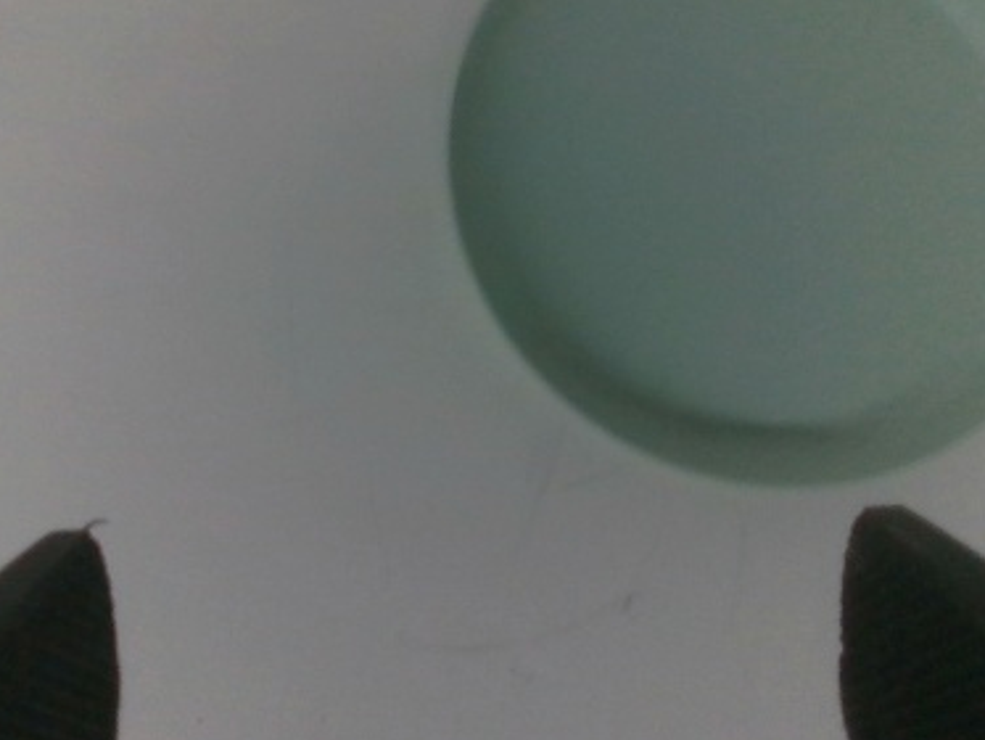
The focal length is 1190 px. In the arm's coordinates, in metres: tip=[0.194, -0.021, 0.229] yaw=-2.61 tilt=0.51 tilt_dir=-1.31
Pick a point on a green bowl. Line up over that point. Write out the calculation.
Green bowl: at (775, 159)
Where the gripper would land: (353, 511)
Offset right in the image ~ 0.125 m
Offset up in the image ~ 0.097 m
Image right, in the arm's axes = (cos(yaw), sin(yaw)) = (cos(-2.61), sin(-2.61)) = (-0.862, -0.507)
Image up, in the arm's axes = (-sin(yaw), cos(yaw)) = (0.507, -0.862)
Move = offset right * image right + offset up * image up = 0.125 * (-0.862, -0.507) + 0.097 * (0.507, -0.862) = (-0.059, -0.147) m
Goal = tip + move = (0.194, -0.021) + (-0.059, -0.147) = (0.135, -0.168) m
Distance to move = sqrt((-0.059)**2 + (-0.147)**2) = 0.158 m
Already lined up (within 0.02 m)? 0.158 >= 0.02, so no
